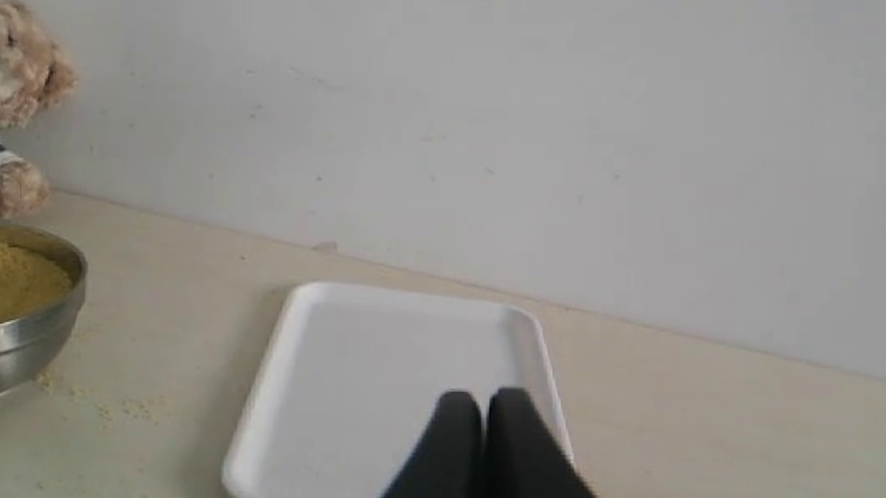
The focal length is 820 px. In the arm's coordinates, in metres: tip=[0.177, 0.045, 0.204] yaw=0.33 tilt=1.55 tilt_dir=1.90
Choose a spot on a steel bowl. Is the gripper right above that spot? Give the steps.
Steel bowl: pixel (5, 354)
Where the gripper would land: below the image
Offset right in the image ≈ -0.226 m
Offset up in the image ≈ 0.280 m
Image right, in the arm's axes = (cos(yaw), sin(yaw)) = (cos(0.33), sin(0.33)) = (0.946, 0.324)
Image up, in the arm's axes = (-sin(yaw), cos(yaw)) = (-0.324, 0.946)
Move = offset right * image right + offset up * image up = -0.226 * (0.946, 0.324) + 0.280 * (-0.324, 0.946) = (-0.305, 0.192) m
New position = tip + move = (0.177, 0.045) + (-0.305, 0.192) = (-0.128, 0.237) m
Distance to move = sqrt((-0.305)^2 + 0.192^2) = 0.360 m
Lined up (within 0.02 m)? 0.360 >= 0.02, so no
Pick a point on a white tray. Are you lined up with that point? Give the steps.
White tray: pixel (355, 371)
Where the gripper would land: below the image
Offset right in the image ≈ -0.052 m
Offset up in the image ≈ 0.378 m
Image right, in the arm's axes = (cos(yaw), sin(yaw)) = (cos(0.33), sin(0.33)) = (0.946, 0.324)
Image up, in the arm's axes = (-sin(yaw), cos(yaw)) = (-0.324, 0.946)
Move = offset right * image right + offset up * image up = -0.052 * (0.946, 0.324) + 0.378 * (-0.324, 0.946) = (-0.172, 0.341) m
New position = tip + move = (0.177, 0.045) + (-0.172, 0.341) = (0.005, 0.386) m
Distance to move = sqrt((-0.172)^2 + 0.341^2) = 0.382 m
Lined up (within 0.02 m)? 0.382 >= 0.02, so no
